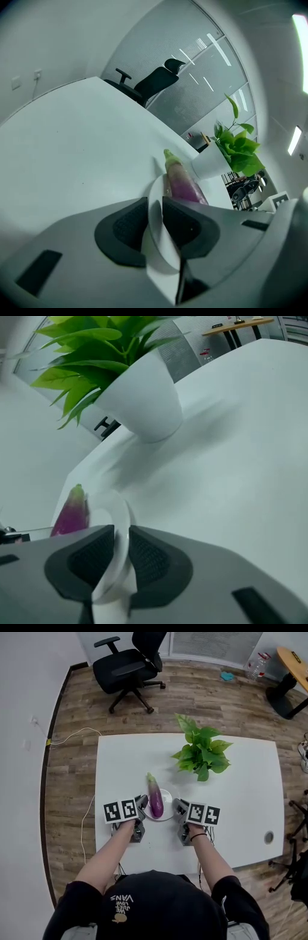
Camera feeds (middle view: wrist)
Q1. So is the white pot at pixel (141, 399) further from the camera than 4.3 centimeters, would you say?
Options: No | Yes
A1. Yes

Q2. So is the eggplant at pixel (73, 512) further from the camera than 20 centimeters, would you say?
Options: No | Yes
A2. No

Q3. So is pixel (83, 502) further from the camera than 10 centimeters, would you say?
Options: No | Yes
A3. Yes

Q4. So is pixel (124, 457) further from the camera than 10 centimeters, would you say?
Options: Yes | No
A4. Yes

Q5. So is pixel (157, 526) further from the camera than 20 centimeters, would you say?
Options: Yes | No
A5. No

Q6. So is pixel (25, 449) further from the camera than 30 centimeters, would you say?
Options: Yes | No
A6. Yes

